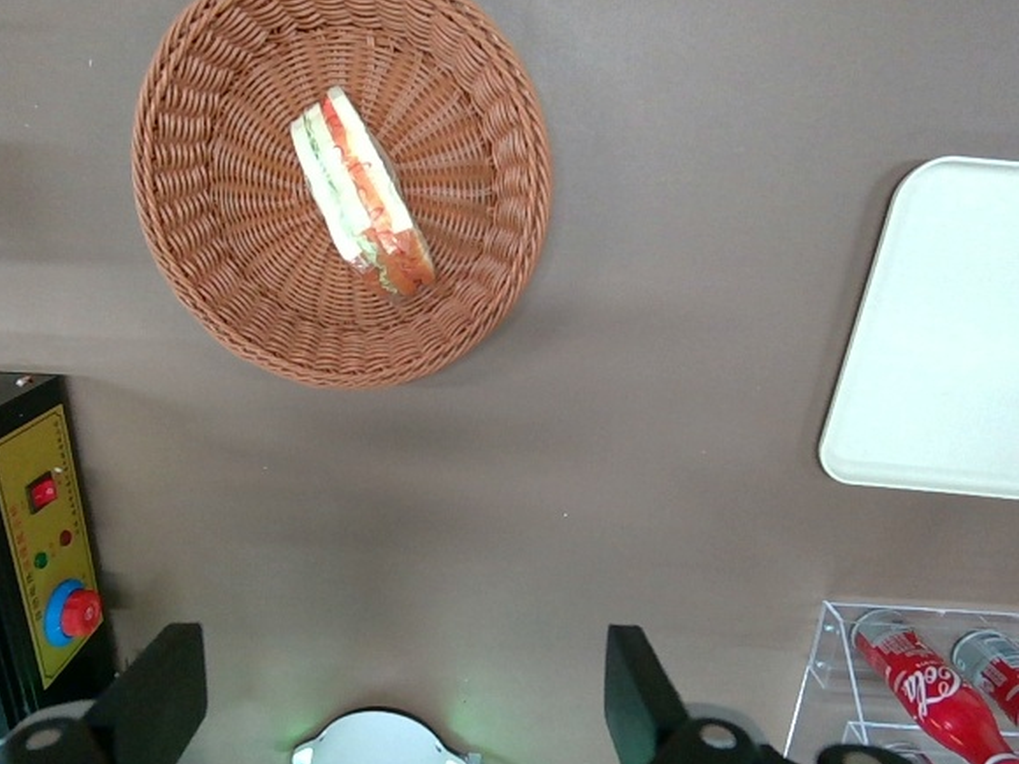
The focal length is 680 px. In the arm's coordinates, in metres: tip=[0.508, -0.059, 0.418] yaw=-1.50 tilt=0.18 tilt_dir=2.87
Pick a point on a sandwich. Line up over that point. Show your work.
Sandwich: at (362, 194)
Where the gripper would land: (472, 324)
Gap right in the image ≈ -0.068 m
Gap up in the image ≈ 0.094 m
Image right, in the arm's axes = (cos(yaw), sin(yaw)) = (cos(-1.50), sin(-1.50)) = (0.071, -0.997)
Image up, in the arm's axes = (-sin(yaw), cos(yaw)) = (0.997, 0.071)
Move = gap right * image right + gap up * image up = -0.068 * (0.071, -0.997) + 0.094 * (0.997, 0.071) = (0.089, 0.074) m
New position = tip + move = (0.508, -0.059) + (0.089, 0.074) = (0.597, 0.015) m
Distance to move = sqrt(0.089^2 + 0.074^2) = 0.116 m
Lined up to begin with (within 0.02 m)? 0.116 >= 0.02, so no
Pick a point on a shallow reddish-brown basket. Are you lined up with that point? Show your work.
Shallow reddish-brown basket: at (213, 322)
Where the gripper would land: (472, 324)
Gap right in the image ≈ -0.194 m
Gap up in the image ≈ 0.003 m
Image right, in the arm's axes = (cos(yaw), sin(yaw)) = (cos(-1.50), sin(-1.50)) = (0.071, -0.997)
Image up, in the arm's axes = (-sin(yaw), cos(yaw)) = (0.997, 0.071)
Move = gap right * image right + gap up * image up = -0.194 * (0.071, -0.997) + 0.003 * (0.997, 0.071) = (-0.011, 0.194) m
New position = tip + move = (0.508, -0.059) + (-0.011, 0.194) = (0.497, 0.135) m
Distance to move = sqrt((-0.011)^2 + 0.194^2) = 0.194 m
Lined up (within 0.02 m)? 0.194 >= 0.02, so no
